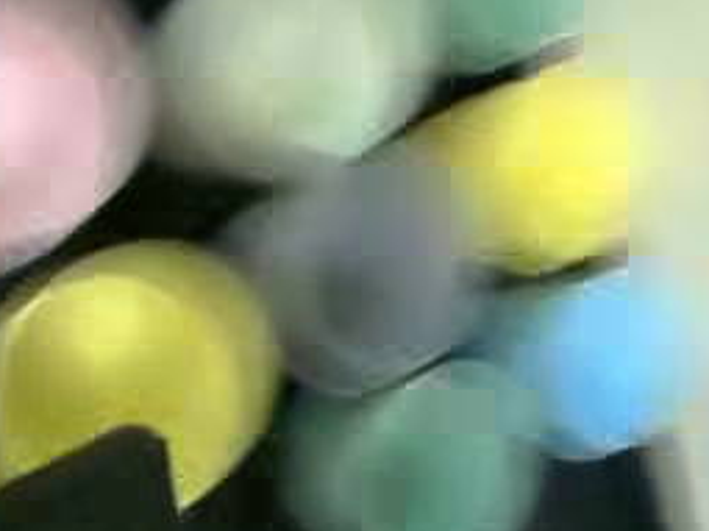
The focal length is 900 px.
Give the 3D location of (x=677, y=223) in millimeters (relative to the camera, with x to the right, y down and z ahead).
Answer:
(130, -17, 347)

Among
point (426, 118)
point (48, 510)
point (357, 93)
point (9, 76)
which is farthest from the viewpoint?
point (426, 118)

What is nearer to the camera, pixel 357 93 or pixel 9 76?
pixel 9 76

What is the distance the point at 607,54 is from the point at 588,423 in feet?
0.559

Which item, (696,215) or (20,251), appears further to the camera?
(696,215)

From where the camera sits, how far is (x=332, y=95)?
326 mm

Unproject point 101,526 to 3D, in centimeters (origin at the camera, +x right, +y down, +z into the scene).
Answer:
(-2.5, 2.7, 9.9)

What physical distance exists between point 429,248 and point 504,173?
0.177 feet

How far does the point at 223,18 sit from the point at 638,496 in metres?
0.346

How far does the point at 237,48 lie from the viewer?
311 mm

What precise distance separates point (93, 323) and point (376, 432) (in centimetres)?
11.0

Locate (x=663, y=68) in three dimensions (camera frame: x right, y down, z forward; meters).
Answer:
(0.117, -0.075, 0.325)

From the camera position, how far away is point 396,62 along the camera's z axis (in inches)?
13.78

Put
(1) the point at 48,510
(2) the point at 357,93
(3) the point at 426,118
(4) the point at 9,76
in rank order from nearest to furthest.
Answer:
(1) the point at 48,510, (4) the point at 9,76, (2) the point at 357,93, (3) the point at 426,118

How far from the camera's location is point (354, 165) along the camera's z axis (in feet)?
1.111

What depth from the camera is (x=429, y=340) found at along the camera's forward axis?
1.156 feet

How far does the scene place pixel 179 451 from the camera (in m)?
0.292

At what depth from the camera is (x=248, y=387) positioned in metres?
0.314

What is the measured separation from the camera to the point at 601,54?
0.345 metres

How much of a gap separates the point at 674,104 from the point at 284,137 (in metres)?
0.146

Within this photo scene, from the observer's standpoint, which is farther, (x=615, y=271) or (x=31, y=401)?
(x=615, y=271)

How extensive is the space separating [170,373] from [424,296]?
10.2cm

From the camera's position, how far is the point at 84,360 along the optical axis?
283mm
